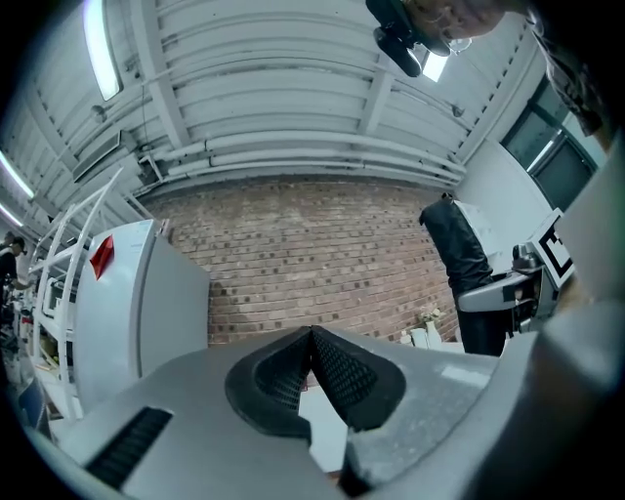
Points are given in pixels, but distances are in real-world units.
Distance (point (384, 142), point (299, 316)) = 176.1 cm
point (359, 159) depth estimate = 137.5 cm
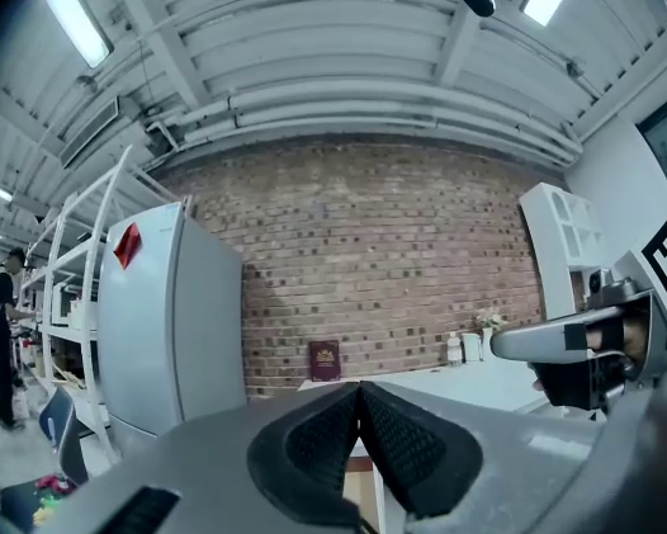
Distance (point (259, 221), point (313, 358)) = 95.1 cm
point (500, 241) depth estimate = 111.6 cm
